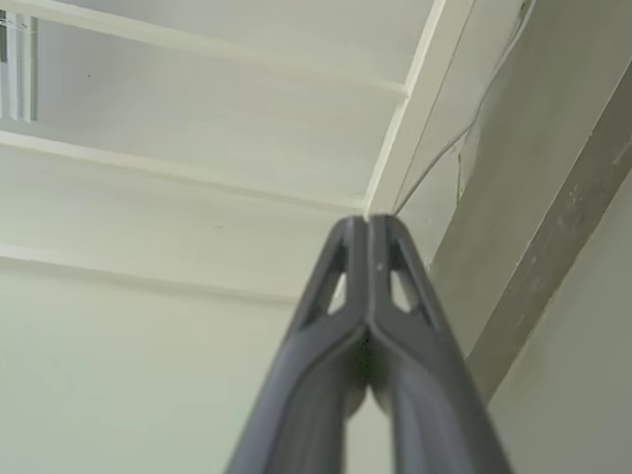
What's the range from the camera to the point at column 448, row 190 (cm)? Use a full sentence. The point at column 448, row 190 sits 108.0 cm from the camera.
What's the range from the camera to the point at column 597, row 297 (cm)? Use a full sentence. The point at column 597, row 297 has a depth from the camera of 73.6 cm.
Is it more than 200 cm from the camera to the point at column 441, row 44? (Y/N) N
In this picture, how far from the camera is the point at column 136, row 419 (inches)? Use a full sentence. The distance from the camera to the point at column 136, row 419 is 38.5 in.
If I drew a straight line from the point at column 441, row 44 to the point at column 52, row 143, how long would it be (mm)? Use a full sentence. Going straight from the point at column 441, row 44 to the point at column 52, row 143 covers 530 mm.
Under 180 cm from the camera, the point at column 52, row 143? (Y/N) Y
